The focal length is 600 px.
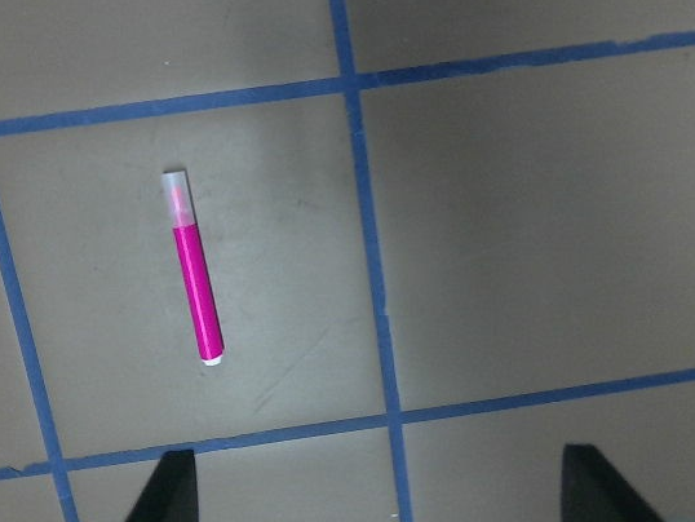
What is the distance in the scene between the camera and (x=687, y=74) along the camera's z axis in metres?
0.40

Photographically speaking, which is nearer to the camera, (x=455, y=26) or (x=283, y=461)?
(x=455, y=26)

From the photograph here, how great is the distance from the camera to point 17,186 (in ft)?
1.24

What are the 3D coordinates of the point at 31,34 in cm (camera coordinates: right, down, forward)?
(-19.5, -14.0, 35.9)

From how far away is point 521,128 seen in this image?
40.0 centimetres

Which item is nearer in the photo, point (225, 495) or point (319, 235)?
point (319, 235)

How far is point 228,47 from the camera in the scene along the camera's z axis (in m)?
0.37

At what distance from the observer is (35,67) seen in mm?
364

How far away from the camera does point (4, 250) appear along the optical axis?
387mm

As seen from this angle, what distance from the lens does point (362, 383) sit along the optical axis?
431mm

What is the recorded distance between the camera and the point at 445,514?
0.46 m

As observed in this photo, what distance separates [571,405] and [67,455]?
1.204 feet

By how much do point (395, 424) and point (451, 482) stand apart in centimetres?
6.5

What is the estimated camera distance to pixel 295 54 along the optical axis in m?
0.38

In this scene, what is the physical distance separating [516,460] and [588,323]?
11.6 centimetres

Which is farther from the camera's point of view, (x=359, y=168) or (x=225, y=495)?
(x=225, y=495)

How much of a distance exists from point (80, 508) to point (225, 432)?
0.401ft

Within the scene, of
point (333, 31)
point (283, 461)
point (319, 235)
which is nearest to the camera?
point (333, 31)

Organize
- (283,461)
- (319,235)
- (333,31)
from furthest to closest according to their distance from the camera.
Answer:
(283,461) → (319,235) → (333,31)

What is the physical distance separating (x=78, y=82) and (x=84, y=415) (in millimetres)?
227

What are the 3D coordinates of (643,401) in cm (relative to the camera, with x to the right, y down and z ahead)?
(22.0, 10.4, 45.4)

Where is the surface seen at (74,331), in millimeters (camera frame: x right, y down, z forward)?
(-186, 48, 404)

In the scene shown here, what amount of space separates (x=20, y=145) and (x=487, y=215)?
309mm
